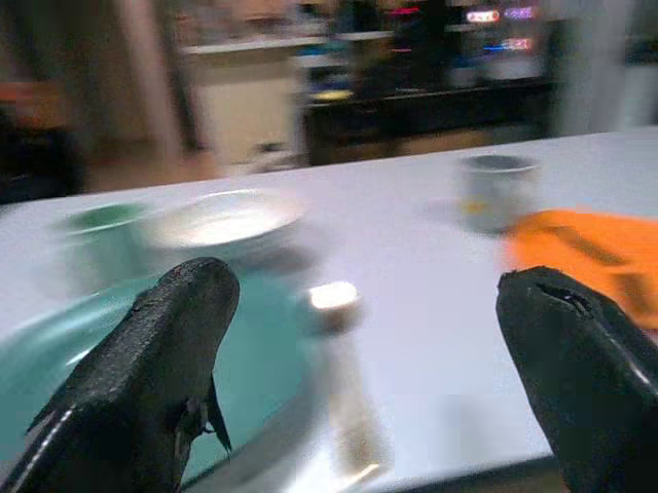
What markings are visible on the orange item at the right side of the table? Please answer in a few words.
Darker brownish patches
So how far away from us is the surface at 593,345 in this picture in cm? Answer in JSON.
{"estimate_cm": 6.7}
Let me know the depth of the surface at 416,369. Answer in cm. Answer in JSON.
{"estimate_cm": 31.3}
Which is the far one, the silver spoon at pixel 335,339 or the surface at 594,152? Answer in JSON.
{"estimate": "surface at 594,152"}
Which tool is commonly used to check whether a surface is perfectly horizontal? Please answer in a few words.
A spirit level
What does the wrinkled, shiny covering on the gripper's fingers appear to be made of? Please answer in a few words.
Black tape or plastic
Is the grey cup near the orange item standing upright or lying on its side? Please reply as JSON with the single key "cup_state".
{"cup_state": "upright"}
